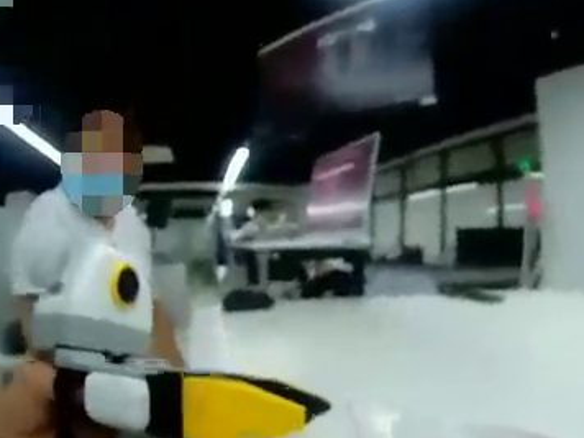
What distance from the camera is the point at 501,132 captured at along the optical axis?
360.4cm

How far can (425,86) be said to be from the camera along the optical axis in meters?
0.67

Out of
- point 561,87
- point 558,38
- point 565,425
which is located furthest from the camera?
point 561,87

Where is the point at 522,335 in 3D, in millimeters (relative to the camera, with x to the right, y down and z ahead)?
(328, 157, 398)

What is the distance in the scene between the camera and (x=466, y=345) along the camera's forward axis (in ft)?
1.20

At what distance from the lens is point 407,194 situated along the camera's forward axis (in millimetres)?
4880

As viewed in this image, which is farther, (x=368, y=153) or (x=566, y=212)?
(x=566, y=212)

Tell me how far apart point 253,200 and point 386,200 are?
2.00 metres

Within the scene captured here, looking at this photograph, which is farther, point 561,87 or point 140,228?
point 561,87

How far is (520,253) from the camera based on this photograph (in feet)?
8.01

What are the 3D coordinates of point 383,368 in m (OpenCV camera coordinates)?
(0.085, 0.142, 0.302)

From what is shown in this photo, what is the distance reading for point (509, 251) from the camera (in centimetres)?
254.9

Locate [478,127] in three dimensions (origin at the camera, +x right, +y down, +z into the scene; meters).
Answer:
(2.210, -1.255, 3.802)

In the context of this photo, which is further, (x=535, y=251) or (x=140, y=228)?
(x=535, y=251)

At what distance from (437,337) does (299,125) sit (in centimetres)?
68.1

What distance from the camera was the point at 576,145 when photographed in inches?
84.33

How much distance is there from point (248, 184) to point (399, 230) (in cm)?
233.2

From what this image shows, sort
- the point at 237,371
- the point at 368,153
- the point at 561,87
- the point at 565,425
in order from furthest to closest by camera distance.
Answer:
the point at 561,87, the point at 368,153, the point at 237,371, the point at 565,425

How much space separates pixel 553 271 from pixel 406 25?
2.54 meters

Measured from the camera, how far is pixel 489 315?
1.808 feet

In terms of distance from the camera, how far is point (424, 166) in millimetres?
4636

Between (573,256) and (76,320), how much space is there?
9.858ft

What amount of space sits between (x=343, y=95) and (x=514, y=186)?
3457mm
